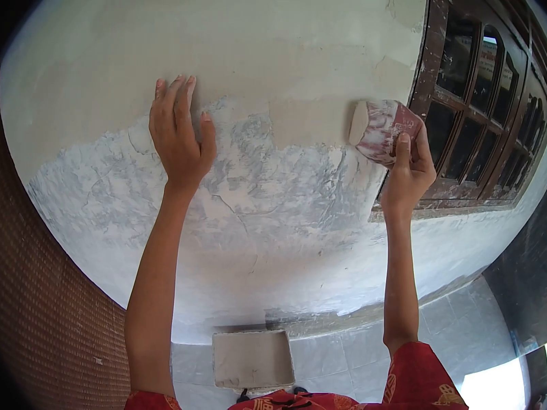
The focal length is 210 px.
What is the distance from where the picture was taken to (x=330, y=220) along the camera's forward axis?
424mm

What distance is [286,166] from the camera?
1.086 ft

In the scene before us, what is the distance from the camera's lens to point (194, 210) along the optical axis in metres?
0.376

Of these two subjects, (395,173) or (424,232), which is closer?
(395,173)

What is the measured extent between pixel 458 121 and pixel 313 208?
40.4 cm

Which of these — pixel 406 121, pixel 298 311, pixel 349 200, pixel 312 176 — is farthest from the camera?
pixel 298 311

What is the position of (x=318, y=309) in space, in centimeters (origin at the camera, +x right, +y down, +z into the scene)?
(19.3, 46.2, 82.8)

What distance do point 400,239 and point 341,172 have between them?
6.07 inches

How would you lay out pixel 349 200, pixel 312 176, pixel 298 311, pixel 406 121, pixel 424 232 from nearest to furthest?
pixel 406 121 < pixel 312 176 < pixel 349 200 < pixel 424 232 < pixel 298 311

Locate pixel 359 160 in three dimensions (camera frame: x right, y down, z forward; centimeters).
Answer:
(14.6, -7.8, 33.4)

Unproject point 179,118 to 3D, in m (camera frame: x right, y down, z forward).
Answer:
(-0.113, -0.103, 0.219)

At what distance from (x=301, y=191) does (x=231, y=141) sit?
0.151 meters

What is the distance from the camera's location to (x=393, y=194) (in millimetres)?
243

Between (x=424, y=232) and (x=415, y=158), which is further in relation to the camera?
(x=424, y=232)

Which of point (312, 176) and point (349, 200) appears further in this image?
point (349, 200)

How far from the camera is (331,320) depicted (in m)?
0.989

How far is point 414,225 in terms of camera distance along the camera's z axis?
477mm

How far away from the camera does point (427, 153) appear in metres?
0.219

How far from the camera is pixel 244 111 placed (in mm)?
265

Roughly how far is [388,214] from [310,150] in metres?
0.153

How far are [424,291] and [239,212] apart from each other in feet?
4.293

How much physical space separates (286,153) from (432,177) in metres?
0.217

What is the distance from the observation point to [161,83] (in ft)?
0.662
